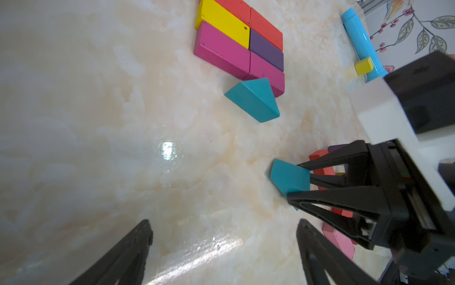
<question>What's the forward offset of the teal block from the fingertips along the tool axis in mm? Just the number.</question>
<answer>75</answer>
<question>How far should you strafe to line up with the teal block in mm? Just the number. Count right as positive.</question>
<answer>66</answer>
